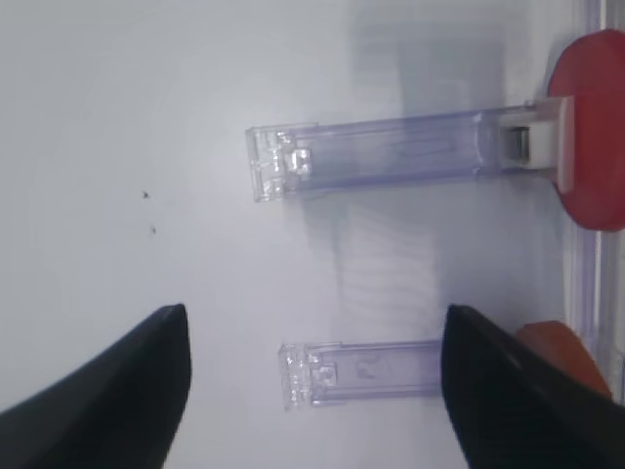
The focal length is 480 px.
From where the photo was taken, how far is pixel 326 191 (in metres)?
0.26

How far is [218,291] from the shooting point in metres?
0.27

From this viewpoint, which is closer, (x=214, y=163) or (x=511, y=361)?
(x=511, y=361)

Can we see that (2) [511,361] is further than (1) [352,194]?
No

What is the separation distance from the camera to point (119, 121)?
0.26 metres

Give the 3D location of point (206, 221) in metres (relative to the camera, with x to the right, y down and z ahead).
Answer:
(-0.059, 0.005, 0.264)

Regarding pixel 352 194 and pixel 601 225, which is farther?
pixel 352 194

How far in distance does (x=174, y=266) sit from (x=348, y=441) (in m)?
0.15

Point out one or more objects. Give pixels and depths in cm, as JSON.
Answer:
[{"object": "cheese", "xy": [557, 352], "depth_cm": 20.3}, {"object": "standing tomato slice", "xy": [591, 137], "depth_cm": 18.5}]

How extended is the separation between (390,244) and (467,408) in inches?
6.27

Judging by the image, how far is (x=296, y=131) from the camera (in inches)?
9.83

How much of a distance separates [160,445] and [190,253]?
17.4 centimetres

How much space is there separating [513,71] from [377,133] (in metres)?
0.07

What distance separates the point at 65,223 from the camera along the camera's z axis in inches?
10.62

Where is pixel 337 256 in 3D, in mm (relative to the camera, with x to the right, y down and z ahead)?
(13, 24, 265)

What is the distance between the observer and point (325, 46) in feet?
0.79

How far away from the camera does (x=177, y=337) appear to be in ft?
0.35

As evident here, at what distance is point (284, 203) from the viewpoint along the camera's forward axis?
259mm
